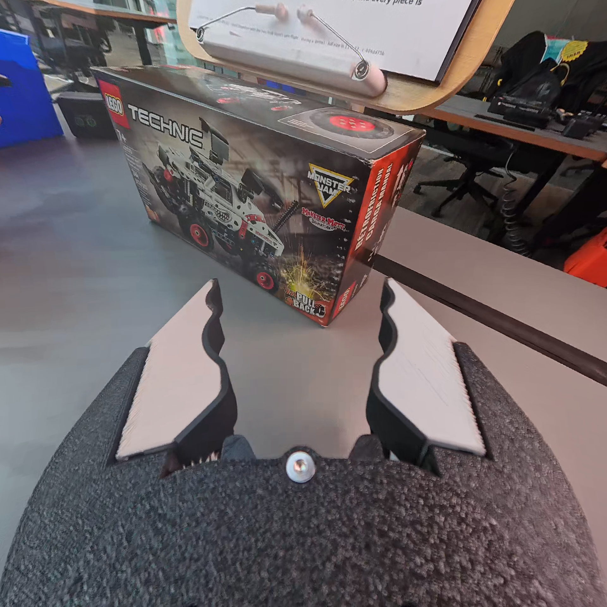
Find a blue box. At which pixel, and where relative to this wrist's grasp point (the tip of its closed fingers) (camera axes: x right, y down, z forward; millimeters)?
(23, 95), offset (-435, -308, 242)

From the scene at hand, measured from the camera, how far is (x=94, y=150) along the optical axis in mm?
437

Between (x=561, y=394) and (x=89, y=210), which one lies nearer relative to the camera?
(x=561, y=394)

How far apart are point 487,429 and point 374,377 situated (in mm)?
29

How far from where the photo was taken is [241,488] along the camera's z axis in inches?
1.90

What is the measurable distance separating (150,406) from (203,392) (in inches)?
0.53

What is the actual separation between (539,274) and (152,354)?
0.43 m

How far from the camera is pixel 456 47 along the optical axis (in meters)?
0.18

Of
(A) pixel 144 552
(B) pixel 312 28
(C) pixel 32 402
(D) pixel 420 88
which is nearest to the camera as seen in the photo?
(A) pixel 144 552

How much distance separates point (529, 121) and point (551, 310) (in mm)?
1471

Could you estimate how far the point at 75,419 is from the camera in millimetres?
162

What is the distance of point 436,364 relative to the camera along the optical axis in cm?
8.0

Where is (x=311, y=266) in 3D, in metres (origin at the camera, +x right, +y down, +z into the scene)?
(0.006, -0.028, 0.193)

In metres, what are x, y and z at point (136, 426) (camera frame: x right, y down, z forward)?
(-0.041, 0.030, 0.063)

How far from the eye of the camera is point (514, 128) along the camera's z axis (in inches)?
42.75

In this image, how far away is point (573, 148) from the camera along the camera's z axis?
39.63 inches

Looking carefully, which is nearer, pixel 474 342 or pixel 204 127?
pixel 204 127

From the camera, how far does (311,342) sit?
220mm
